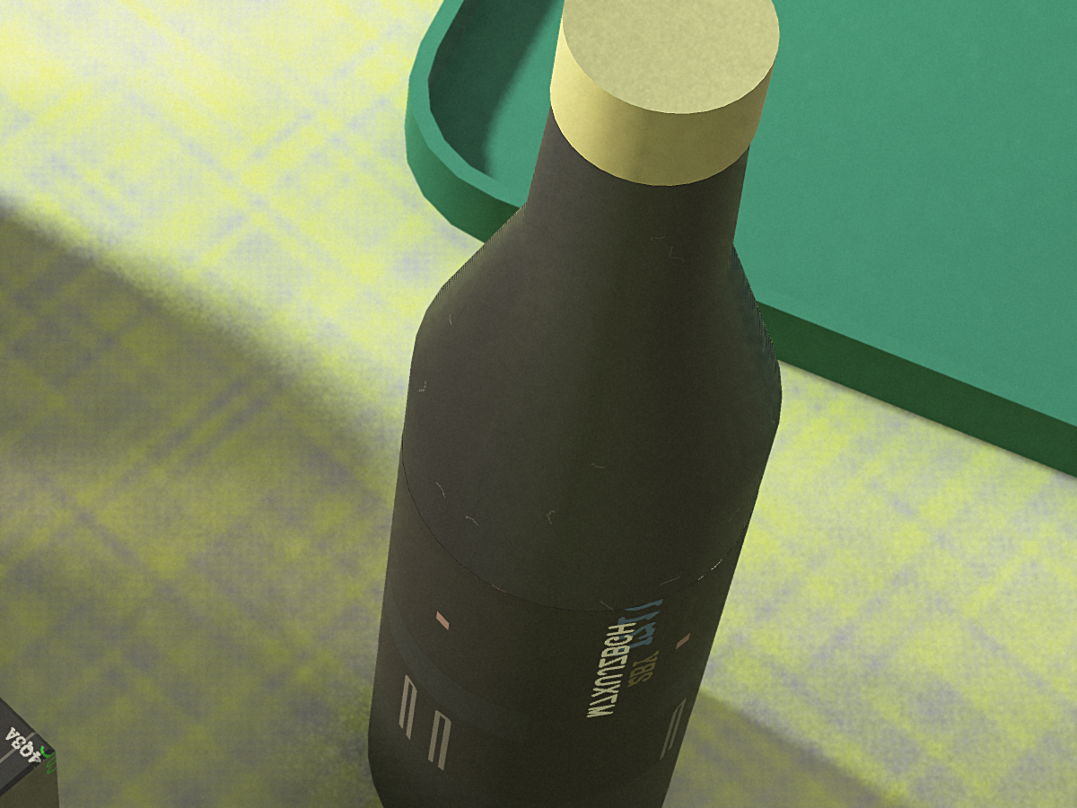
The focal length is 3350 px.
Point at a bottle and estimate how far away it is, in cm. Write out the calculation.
Position in the image: (584, 435)
Edge pixels: (408, 384), (777, 427)
Apparent size = sqrt((777 - 408)^2 + (427 - 384)^2) = 371 px
Actual size: about 5.9 cm
Distance from the camera = focal length * actual size / apparent size = 3350 * 5.9 / 371 = 53.3 cm
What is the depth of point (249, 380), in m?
0.693
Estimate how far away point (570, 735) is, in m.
0.582
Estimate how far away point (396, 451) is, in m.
0.687
